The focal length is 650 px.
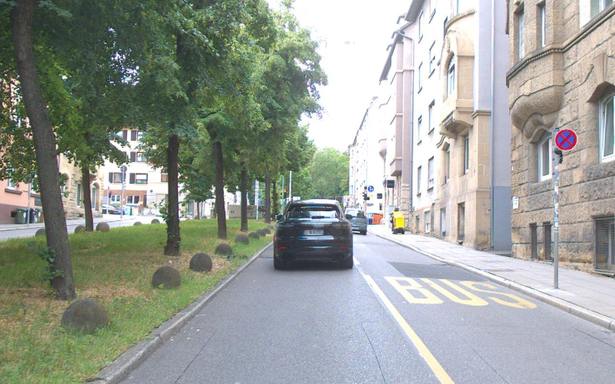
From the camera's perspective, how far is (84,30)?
10.4 m

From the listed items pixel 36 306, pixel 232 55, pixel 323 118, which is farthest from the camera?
pixel 323 118

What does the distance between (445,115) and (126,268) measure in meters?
20.1

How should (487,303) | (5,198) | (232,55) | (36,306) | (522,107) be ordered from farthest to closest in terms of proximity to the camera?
(5,198) > (522,107) > (232,55) > (487,303) > (36,306)

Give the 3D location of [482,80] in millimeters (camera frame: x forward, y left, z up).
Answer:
(26501, -7210, 4369)

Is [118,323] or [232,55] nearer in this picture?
[118,323]

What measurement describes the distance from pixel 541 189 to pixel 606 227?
12.1 ft

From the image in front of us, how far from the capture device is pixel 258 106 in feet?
60.7

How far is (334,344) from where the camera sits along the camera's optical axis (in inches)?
283

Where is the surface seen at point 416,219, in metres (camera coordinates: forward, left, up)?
(41.86, -7.07, -1.72)

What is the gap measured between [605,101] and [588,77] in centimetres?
69

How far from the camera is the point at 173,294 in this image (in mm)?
10482

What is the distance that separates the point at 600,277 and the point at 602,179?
2212mm

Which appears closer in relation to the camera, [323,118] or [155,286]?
[155,286]

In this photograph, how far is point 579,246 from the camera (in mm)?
15717

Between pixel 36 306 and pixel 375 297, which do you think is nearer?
pixel 36 306

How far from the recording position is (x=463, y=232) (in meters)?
29.3

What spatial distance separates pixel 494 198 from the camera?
26.0 m

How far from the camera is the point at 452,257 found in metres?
21.5

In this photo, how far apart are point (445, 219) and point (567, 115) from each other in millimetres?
17151

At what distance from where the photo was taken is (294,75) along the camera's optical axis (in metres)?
23.3

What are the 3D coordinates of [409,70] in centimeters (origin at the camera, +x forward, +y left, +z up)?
(4938, -782, 886)

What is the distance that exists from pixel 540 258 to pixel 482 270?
143 inches
